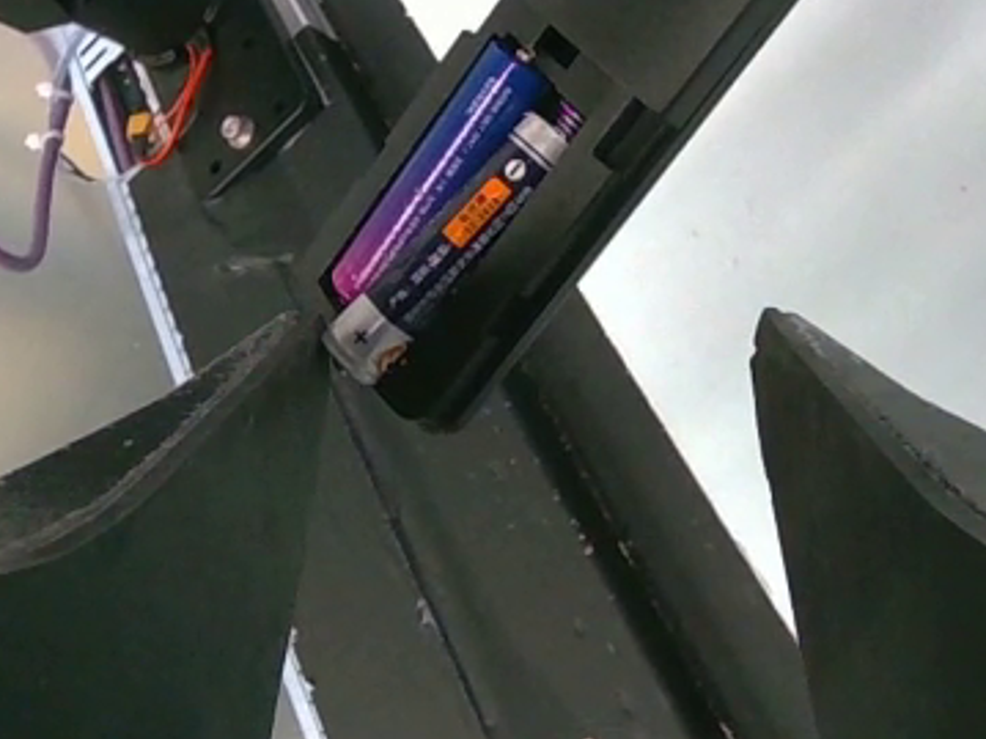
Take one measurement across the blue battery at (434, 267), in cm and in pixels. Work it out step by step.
Actual size ≈ 4.4 cm
Edges: (343, 367), (559, 132)
Size in pixels = √((559 − 343)² + (367 − 132)²) = 319 px
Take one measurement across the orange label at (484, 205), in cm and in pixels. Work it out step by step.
Actual size ≈ 1.1 cm
Edges: (449, 241), (506, 184)
Size in pixels = √((506 − 449)² + (241 − 184)²) = 81 px
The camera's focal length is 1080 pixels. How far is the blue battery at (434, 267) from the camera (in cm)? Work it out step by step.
Distance from the camera = focal length × actual size / size in pixels = 1080 × 4.4 / 319 = 14.9 cm
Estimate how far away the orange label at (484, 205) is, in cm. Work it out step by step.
Distance from the camera = focal length × actual size / size in pixels = 1080 × 1.1 / 81 = 14.7 cm
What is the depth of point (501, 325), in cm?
14.3
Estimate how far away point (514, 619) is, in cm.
34.7
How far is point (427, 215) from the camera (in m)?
0.15
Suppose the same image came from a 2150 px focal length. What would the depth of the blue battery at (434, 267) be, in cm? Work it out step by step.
Distance from the camera = focal length × actual size / size in pixels = 2150 × 4.4 / 319 = 29.7 cm
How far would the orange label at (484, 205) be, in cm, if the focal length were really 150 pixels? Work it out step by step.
Distance from the camera = focal length × actual size / size in pixels = 150 × 1.1 / 81 = 2.0 cm
